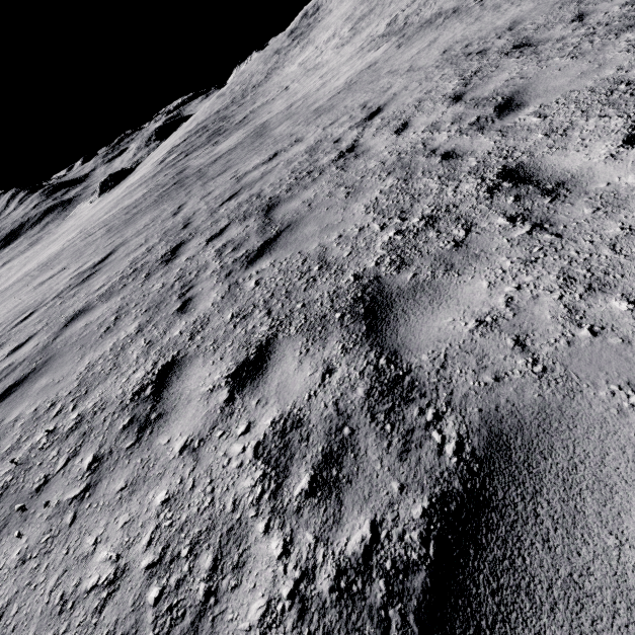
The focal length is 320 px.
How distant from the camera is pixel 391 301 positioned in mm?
2682

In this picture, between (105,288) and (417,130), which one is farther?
(105,288)

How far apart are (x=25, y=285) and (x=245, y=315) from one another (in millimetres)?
12715

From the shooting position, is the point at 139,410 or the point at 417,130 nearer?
the point at 139,410

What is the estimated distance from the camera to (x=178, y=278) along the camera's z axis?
5182mm

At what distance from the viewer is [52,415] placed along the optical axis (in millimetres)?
3517

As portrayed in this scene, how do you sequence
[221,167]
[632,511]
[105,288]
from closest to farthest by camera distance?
[632,511], [105,288], [221,167]

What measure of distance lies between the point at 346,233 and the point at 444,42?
36.9ft

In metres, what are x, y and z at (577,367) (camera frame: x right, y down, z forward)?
(1.35, 0.26, 1.68)

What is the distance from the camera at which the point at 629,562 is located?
3.67ft

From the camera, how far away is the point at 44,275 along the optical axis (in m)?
11.1

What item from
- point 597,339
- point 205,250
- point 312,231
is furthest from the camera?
point 205,250

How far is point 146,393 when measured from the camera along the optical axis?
122 inches

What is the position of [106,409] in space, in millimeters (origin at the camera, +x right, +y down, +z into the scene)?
(-2064, 904, 3172)

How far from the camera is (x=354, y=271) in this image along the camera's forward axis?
127 inches

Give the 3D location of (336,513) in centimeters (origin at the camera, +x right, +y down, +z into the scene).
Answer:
(10, 98, 162)

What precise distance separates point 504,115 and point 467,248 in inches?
126

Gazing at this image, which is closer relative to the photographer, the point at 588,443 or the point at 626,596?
the point at 626,596

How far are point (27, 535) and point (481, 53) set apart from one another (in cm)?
1129

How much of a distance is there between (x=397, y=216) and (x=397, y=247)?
2.29 feet

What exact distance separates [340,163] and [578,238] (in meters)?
4.86

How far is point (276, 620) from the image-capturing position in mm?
1393

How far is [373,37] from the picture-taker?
70.4ft
